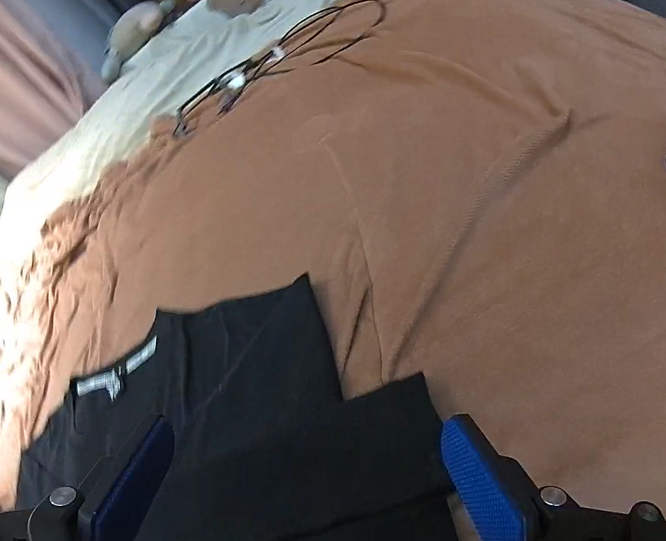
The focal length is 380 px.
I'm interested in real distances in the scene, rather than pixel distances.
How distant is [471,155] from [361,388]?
17.4 cm

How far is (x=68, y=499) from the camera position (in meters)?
0.057

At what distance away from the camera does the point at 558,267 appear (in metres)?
0.178

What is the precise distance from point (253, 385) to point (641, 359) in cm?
21.9

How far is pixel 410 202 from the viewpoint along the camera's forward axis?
0.863 feet

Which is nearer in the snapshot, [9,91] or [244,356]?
[244,356]

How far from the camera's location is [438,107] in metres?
0.302

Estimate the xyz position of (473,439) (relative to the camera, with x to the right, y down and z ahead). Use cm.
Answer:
(3.8, 4.3, 9.2)

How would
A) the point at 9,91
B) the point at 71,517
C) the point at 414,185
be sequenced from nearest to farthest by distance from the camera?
the point at 71,517, the point at 414,185, the point at 9,91

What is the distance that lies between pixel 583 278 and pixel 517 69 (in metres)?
0.213

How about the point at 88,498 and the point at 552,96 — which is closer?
the point at 88,498

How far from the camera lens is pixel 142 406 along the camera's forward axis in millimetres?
282

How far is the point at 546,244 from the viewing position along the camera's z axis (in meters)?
0.189

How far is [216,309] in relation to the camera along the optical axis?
0.301m

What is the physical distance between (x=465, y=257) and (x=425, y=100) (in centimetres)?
17.3

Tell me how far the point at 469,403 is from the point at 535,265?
0.263ft

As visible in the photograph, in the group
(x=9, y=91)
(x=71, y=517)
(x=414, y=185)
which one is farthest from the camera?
(x=9, y=91)

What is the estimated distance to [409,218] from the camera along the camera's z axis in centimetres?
25.6

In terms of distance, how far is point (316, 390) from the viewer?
211 millimetres

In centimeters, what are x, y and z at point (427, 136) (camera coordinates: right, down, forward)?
(7.4, -10.5, 28.9)

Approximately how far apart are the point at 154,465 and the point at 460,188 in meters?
0.232

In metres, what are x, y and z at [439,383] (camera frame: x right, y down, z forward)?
(0.052, 0.053, 0.177)

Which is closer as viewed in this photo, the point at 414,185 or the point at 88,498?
the point at 88,498
